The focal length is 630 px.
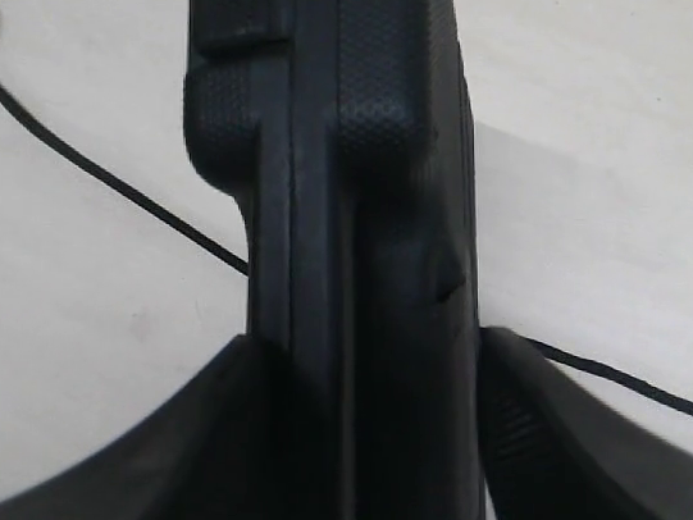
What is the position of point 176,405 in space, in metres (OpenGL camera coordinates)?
(-0.025, -0.021, -0.094)

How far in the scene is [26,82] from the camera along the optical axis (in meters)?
0.361

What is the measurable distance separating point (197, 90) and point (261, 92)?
13mm

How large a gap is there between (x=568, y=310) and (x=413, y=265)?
0.215 m

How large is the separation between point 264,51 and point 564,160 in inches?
9.38

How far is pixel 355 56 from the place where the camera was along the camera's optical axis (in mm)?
107

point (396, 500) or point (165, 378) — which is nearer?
point (396, 500)

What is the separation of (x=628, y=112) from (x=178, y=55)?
240 mm

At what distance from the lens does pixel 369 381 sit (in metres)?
0.117

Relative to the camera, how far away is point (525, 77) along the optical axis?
0.321 meters

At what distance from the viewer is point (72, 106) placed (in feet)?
1.167

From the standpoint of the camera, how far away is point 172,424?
90 mm

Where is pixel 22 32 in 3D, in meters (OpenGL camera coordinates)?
(-0.188, 0.132, -0.364)

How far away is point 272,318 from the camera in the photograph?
0.365 feet

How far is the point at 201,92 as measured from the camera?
0.375ft

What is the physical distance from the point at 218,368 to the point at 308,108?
0.153ft

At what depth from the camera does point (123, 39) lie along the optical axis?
35.5 cm

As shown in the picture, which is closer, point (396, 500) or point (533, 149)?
point (396, 500)

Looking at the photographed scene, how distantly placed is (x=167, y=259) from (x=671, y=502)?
0.303 meters

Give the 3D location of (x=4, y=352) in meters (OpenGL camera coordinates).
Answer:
(-0.186, -0.050, -0.350)

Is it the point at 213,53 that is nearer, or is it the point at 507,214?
the point at 213,53
